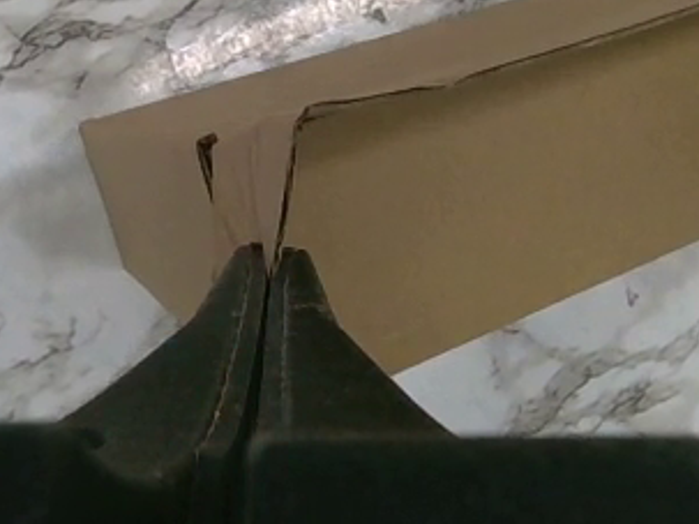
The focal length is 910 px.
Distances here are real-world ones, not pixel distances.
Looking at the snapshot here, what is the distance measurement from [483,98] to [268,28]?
199 millimetres

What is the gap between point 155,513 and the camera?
0.152 feet

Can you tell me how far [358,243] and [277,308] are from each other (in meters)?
0.073

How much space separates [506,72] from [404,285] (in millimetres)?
51

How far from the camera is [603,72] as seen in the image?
0.208m

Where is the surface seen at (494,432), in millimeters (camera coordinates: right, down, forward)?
(65, 76, 423)

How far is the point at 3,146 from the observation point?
0.337 meters

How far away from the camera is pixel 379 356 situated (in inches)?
7.59

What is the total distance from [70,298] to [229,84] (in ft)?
0.340

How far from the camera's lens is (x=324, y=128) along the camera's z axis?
0.181 m

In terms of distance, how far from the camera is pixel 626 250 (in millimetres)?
218

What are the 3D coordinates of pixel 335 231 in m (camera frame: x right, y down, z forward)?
(-0.003, -0.006, 0.185)

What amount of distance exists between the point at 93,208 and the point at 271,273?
23.6cm

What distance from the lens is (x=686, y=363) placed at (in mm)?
461

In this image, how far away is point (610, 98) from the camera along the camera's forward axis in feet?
0.688

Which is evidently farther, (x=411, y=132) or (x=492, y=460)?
(x=411, y=132)

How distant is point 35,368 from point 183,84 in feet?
0.409

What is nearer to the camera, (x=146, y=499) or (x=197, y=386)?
(x=146, y=499)

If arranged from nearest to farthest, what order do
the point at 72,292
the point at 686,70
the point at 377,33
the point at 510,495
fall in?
1. the point at 510,495
2. the point at 686,70
3. the point at 72,292
4. the point at 377,33

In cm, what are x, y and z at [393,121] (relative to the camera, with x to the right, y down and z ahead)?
(0.9, -2.9, 18.7)

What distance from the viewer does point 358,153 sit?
0.185 metres

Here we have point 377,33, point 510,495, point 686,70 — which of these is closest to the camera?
point 510,495

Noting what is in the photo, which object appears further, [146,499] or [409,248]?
[409,248]
